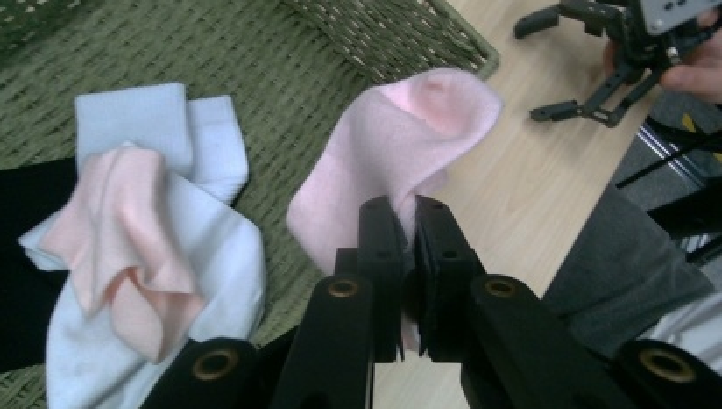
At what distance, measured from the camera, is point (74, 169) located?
0.251 meters

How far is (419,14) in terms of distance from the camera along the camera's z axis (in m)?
0.231

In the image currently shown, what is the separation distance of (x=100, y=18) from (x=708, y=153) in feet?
5.736

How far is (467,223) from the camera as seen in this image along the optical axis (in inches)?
13.01

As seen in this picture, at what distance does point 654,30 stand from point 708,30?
0.049m

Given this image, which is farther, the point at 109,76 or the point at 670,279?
the point at 670,279

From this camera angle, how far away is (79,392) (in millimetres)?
209

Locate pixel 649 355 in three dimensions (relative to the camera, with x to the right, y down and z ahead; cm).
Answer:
(4.3, 2.3, 5.6)

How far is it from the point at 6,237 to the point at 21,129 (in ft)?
0.239

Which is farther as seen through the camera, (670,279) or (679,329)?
(670,279)

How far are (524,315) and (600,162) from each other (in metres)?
0.385

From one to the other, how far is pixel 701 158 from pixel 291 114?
158.7cm

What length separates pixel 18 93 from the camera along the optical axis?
25.4 cm

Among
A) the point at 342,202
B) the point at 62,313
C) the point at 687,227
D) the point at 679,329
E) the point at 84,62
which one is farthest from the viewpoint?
the point at 687,227

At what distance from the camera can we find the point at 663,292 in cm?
42.7

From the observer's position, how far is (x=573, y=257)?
0.435m

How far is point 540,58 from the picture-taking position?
1.239 feet

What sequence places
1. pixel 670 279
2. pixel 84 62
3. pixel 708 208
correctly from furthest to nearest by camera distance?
pixel 708 208, pixel 670 279, pixel 84 62

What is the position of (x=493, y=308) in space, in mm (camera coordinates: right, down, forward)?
(23, 18, 65)

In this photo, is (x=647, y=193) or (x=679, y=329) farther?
(x=647, y=193)

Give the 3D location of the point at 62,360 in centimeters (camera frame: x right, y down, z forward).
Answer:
(-16.5, 8.6, 21.0)

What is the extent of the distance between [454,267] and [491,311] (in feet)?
0.048

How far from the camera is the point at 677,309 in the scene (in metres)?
0.420
